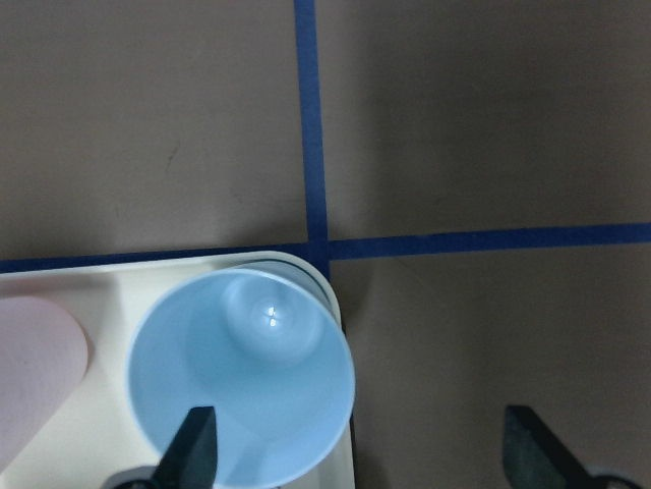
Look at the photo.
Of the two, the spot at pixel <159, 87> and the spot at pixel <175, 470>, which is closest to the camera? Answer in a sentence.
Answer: Checking the spot at pixel <159, 87> against the spot at pixel <175, 470>, the one with less depth is the spot at pixel <175, 470>.
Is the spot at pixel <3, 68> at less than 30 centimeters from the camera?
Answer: yes
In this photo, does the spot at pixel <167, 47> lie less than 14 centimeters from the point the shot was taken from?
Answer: no
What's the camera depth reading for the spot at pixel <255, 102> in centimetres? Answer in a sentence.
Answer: The distance from the camera to the spot at pixel <255, 102> is 22.9 centimeters.
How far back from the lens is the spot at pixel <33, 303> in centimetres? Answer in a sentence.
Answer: The estimated depth of the spot at pixel <33, 303> from the camera is 22.5 centimeters.
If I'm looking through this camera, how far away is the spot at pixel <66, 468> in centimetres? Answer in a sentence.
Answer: Seen from the camera, the spot at pixel <66, 468> lies at a depth of 25.2 centimeters.
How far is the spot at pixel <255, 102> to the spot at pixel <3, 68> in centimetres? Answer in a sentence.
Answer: Going straight from the spot at pixel <255, 102> to the spot at pixel <3, 68> covers 12.4 centimeters.
